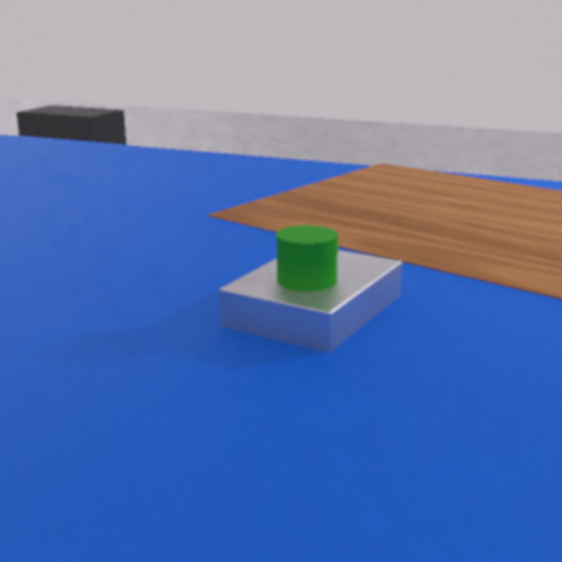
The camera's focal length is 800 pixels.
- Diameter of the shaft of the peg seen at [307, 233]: 1.1 in
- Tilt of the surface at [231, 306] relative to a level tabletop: 90°
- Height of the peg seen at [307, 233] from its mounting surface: 0.9 in
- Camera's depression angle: 20°
